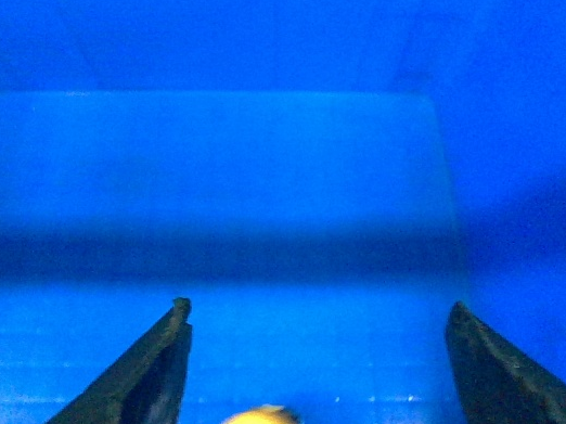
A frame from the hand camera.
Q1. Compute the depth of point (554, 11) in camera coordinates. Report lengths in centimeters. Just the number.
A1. 21

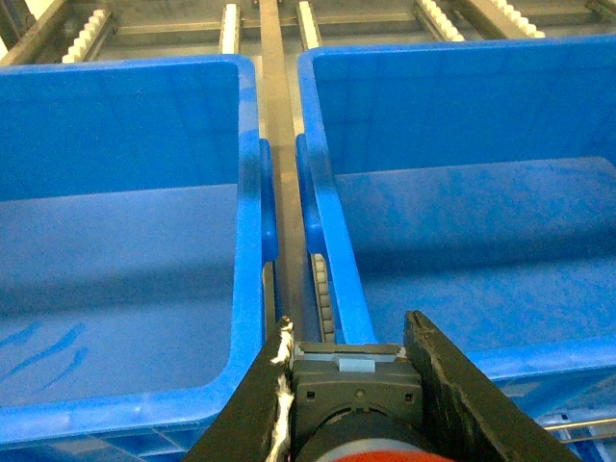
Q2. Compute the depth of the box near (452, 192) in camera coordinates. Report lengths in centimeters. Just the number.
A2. 48

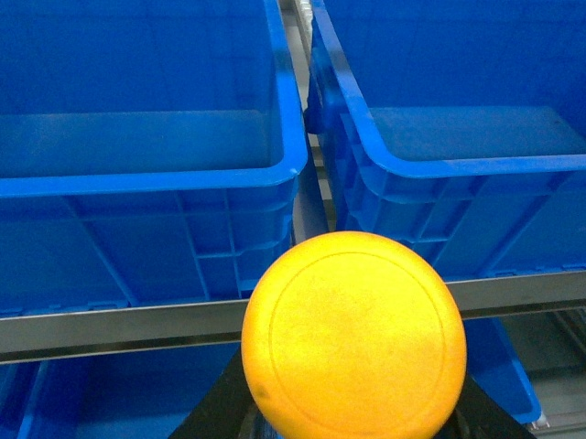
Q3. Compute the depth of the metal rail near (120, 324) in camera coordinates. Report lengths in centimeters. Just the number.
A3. 31

